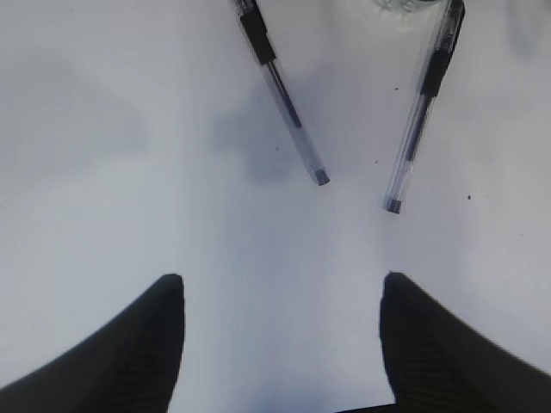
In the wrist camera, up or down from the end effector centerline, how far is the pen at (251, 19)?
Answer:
up: 7.8 cm
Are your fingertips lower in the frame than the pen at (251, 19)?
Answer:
yes
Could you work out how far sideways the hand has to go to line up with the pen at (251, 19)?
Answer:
left: 1.8 cm
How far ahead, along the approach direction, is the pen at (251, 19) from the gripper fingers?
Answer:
17.1 cm
